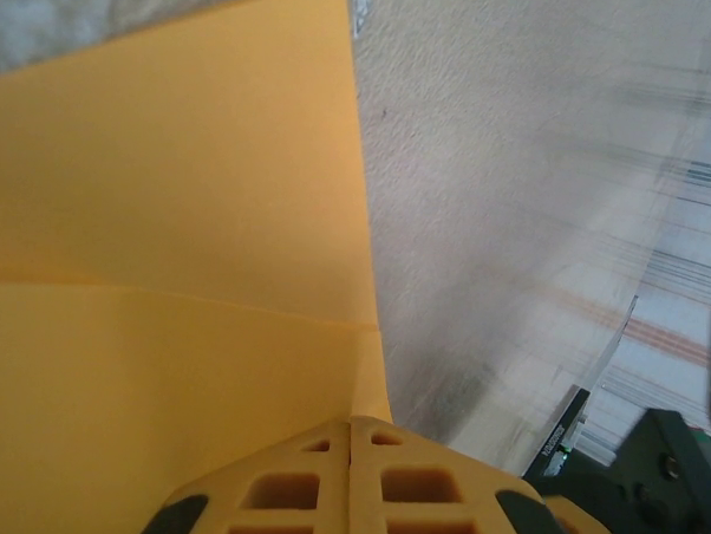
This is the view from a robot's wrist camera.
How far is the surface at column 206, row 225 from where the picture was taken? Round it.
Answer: ~0.05 meters.
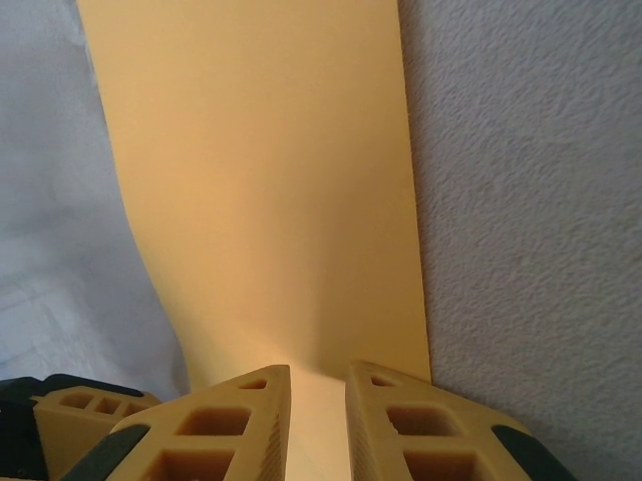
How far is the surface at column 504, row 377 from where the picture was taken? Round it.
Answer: ~0.07 meters.
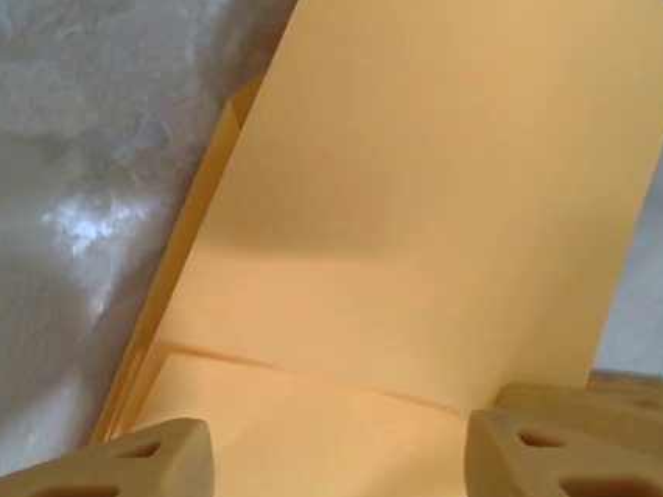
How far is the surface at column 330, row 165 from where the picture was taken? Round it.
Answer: ~0.10 meters.
